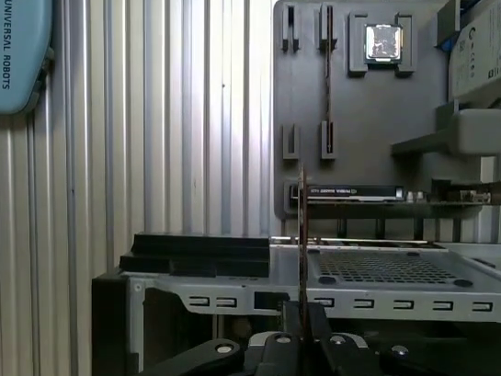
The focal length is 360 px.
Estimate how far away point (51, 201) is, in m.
0.37
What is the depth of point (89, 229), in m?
0.37
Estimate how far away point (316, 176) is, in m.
0.36
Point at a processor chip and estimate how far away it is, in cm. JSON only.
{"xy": [382, 38], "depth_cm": 34.1}
